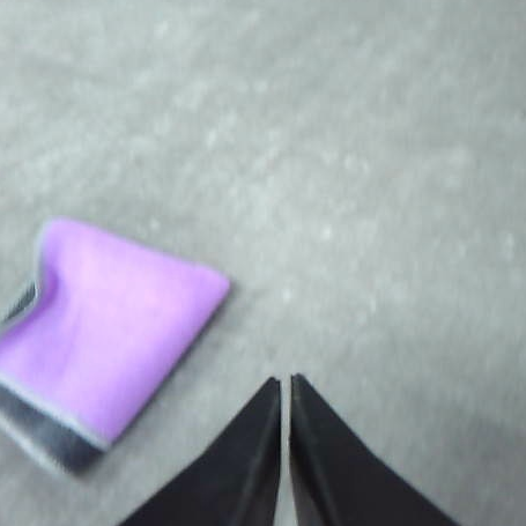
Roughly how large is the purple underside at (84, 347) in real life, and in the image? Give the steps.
Real size ≈ 10.7 cm
Opposite edges: (50, 407), (143, 248)
Size in the image = √((143 − 50)² + (407 − 248)²) = 184 px
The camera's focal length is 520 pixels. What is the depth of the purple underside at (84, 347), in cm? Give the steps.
Depth = focal length × real size ÷ size in the image = 520 × 10.7 ÷ 184 = 30.2 cm
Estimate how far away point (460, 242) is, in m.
0.32
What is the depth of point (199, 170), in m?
0.41
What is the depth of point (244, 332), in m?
0.31
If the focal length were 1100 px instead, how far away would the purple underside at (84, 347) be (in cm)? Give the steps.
Depth = focal length × real size ÷ size in the image = 1100 × 10.7 ÷ 184 = 64.0 cm
